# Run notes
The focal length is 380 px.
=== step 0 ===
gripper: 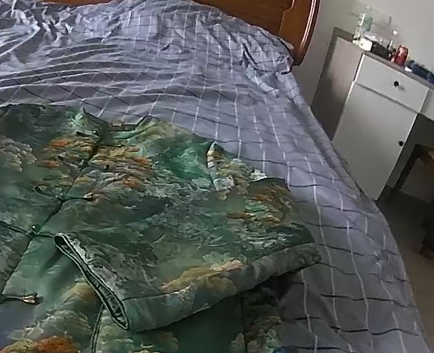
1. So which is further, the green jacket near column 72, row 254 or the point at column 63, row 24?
the point at column 63, row 24
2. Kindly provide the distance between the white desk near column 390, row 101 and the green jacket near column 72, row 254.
175.4 centimeters
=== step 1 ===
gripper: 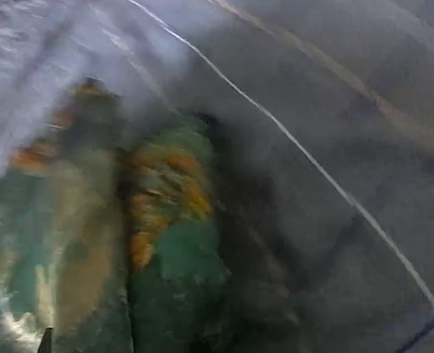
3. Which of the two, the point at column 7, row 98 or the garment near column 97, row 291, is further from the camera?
the point at column 7, row 98
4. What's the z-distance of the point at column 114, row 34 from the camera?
39.7 centimeters
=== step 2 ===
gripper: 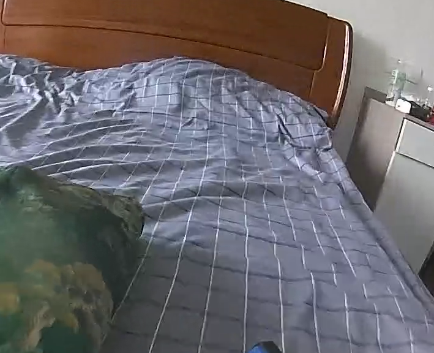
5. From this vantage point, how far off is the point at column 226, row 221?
65.2 centimeters
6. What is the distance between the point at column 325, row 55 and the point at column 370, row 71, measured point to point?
31.9 centimeters
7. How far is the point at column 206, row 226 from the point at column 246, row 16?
128.1 centimeters
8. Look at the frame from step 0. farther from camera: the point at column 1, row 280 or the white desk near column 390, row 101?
the white desk near column 390, row 101
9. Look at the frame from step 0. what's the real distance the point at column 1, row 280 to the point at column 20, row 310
4.6 centimeters
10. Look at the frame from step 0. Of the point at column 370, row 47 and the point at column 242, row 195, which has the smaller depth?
the point at column 242, row 195
